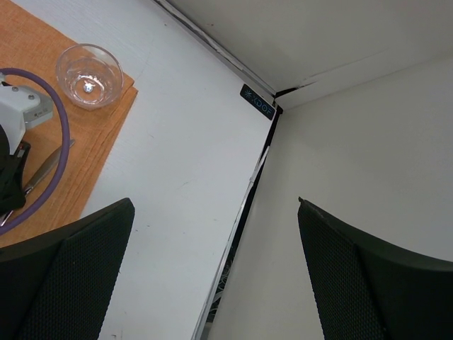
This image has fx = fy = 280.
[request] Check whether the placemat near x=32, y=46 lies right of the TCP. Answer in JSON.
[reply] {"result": false}
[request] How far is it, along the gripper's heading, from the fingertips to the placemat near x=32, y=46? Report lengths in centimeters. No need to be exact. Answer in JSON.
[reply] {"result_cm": 32}
